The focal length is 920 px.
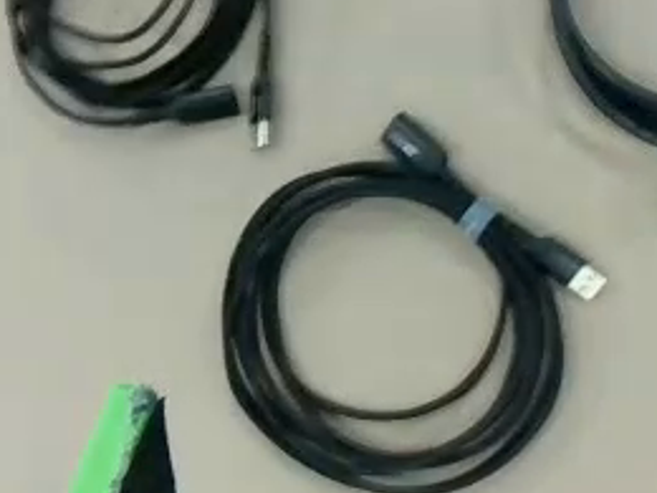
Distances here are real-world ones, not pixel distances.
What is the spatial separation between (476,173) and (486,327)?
7.1cm

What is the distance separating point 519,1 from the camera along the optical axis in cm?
41.9

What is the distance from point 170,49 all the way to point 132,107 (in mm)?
36

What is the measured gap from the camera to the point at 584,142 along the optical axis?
16.04 inches

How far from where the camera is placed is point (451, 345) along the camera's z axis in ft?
1.367

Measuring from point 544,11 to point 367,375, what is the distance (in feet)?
0.629

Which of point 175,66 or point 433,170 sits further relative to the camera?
point 175,66

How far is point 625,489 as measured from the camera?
394 mm

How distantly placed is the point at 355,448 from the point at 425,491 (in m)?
0.038

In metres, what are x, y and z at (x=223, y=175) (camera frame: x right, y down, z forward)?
(-0.052, -0.034, 0.448)

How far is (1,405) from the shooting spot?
18.58 inches

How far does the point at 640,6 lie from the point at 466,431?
215 mm

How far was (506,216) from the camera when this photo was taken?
0.403 meters

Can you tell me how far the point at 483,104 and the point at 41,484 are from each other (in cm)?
30.1

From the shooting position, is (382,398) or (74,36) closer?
(382,398)

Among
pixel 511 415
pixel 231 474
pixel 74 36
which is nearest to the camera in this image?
pixel 511 415

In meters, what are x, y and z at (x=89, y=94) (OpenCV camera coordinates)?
(-0.124, -0.077, 0.458)

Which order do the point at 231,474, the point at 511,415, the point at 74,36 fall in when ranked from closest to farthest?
1. the point at 511,415
2. the point at 231,474
3. the point at 74,36

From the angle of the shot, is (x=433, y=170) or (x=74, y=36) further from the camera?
(x=74, y=36)

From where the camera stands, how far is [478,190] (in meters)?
0.418

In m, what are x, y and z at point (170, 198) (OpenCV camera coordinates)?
(-0.079, -0.023, 0.454)

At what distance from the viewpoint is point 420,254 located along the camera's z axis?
0.423 m

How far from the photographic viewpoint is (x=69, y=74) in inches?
18.15
